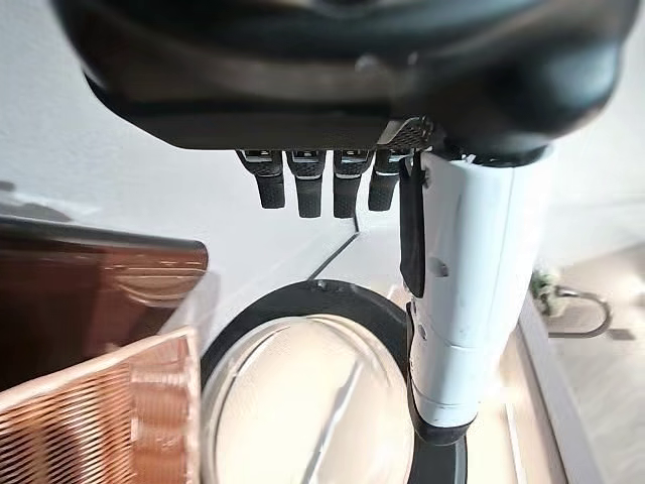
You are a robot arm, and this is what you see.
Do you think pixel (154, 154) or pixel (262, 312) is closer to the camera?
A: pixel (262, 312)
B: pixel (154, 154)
A: pixel (262, 312)

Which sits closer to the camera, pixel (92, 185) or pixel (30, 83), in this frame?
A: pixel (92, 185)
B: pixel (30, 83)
B: pixel (30, 83)

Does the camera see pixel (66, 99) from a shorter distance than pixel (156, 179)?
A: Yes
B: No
A: Yes

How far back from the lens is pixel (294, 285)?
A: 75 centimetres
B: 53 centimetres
B: 53 centimetres

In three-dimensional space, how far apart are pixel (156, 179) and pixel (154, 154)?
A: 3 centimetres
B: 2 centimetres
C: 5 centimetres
C: 5 centimetres

